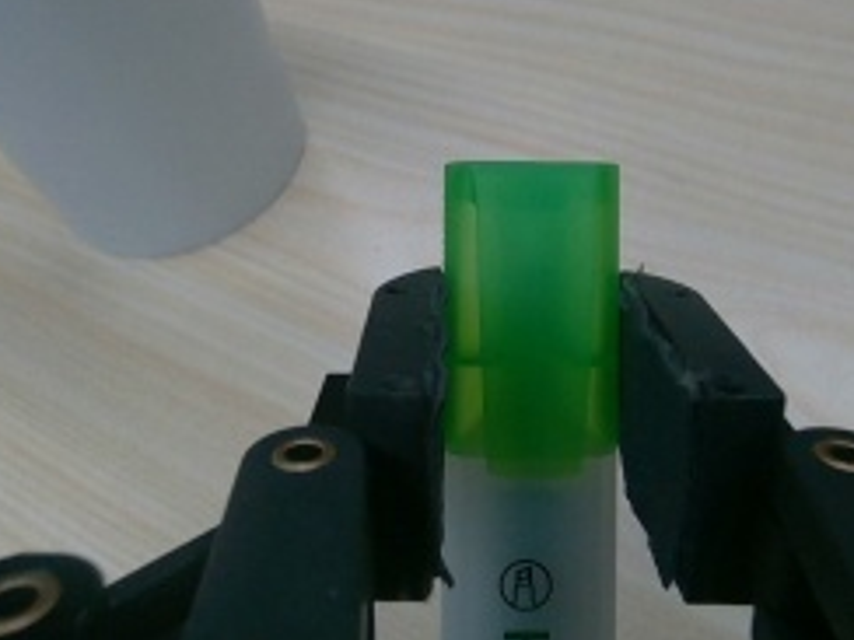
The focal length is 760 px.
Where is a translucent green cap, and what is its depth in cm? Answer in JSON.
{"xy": [530, 211], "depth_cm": 9.3}
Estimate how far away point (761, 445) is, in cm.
7.3
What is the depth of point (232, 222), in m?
0.225
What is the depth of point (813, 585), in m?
0.061
